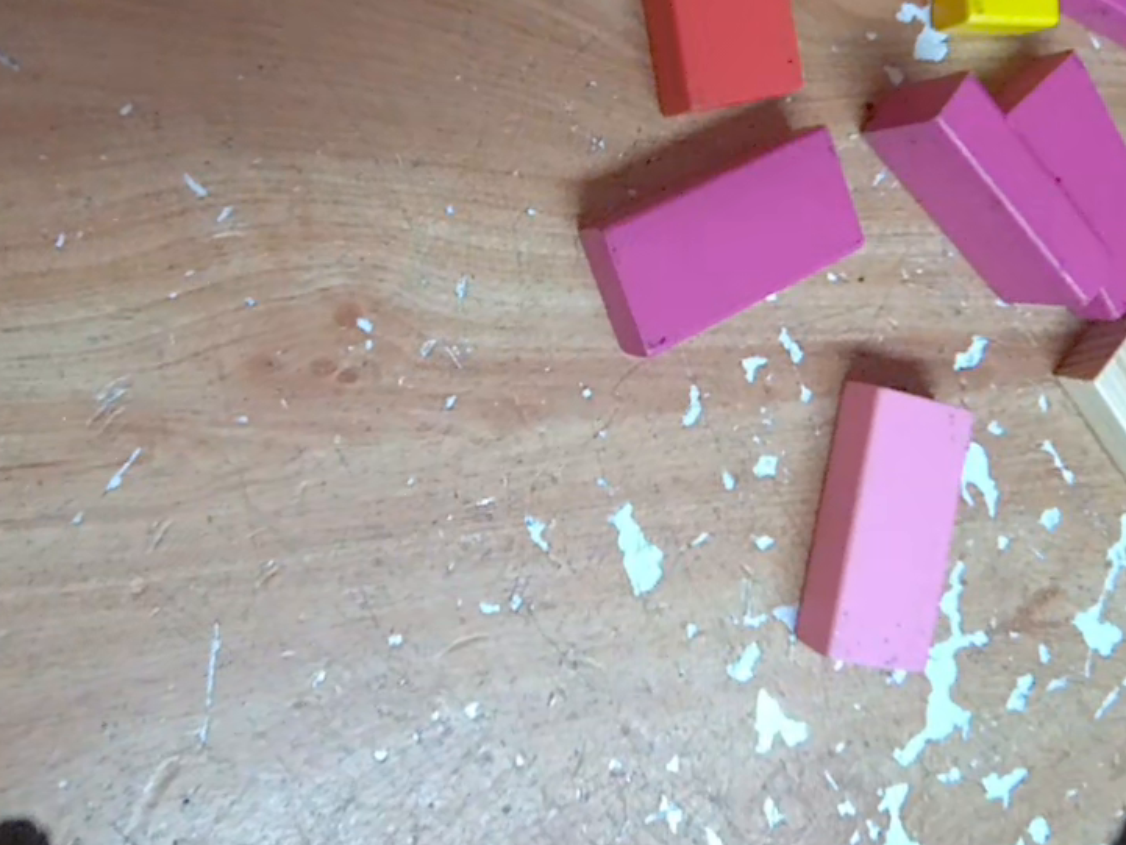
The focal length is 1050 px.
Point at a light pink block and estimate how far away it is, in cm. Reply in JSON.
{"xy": [898, 436], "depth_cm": 24.4}
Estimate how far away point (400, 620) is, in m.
0.218
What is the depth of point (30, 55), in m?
0.193
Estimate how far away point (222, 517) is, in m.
0.206
